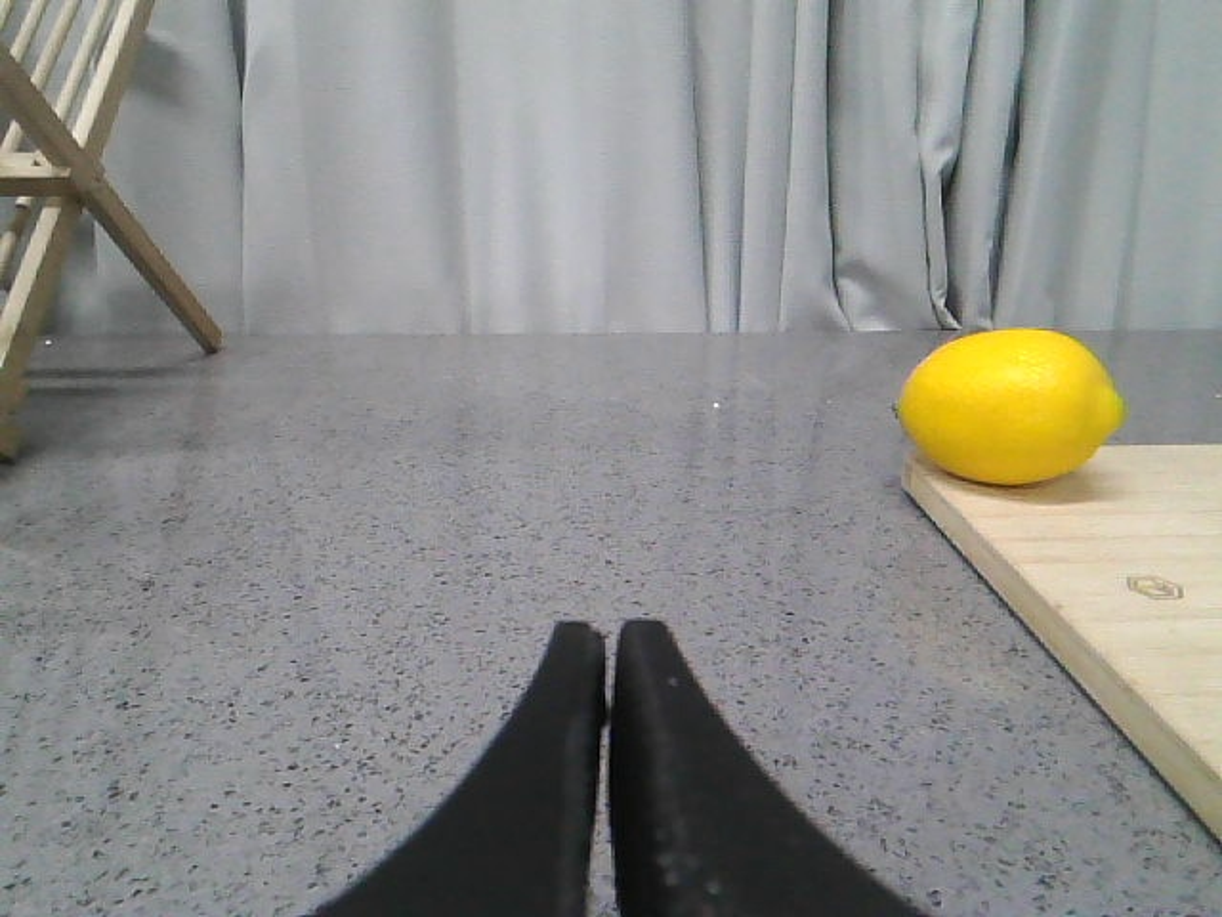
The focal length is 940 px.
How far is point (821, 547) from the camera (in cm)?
39.8
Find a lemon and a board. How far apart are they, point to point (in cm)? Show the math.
Lemon: at (1012, 405), depth ≈ 37.9 cm
Board: at (1100, 554), depth ≈ 35.0 cm
Difference across the image ≈ 5.9 cm
Depth difference = 37.9 - 35.0 = 2.9 cm
Straight-line distance = √(difference across the image² + depth difference²) = √(5.9² + 2.9²) = 6.6 cm
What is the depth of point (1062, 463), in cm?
38.5
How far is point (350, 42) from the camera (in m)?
0.704
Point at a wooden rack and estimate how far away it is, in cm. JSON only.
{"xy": [44, 182], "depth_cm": 51.9}
